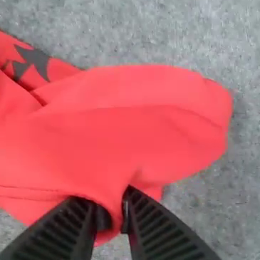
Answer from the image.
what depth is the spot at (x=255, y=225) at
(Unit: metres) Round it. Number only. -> 0.31
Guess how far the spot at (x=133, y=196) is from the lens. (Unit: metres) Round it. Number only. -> 0.13
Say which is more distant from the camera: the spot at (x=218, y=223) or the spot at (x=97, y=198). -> spot at (x=218, y=223)
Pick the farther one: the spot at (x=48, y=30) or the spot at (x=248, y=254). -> spot at (x=248, y=254)
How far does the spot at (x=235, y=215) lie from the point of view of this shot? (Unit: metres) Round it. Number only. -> 0.30
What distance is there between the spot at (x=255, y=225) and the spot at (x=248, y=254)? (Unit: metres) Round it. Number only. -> 0.03
